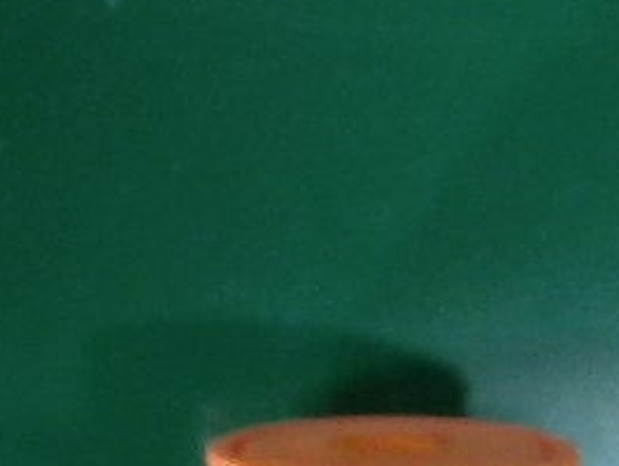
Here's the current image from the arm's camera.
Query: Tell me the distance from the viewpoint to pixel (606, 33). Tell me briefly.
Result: 152mm from the camera.
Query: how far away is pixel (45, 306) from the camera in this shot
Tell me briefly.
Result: 145mm from the camera.
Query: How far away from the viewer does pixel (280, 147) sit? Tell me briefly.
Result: Looks like 148mm.
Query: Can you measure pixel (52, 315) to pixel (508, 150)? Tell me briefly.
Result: Just about 67mm.
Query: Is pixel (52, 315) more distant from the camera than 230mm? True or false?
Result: false
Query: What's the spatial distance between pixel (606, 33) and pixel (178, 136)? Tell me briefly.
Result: Close to 60mm.
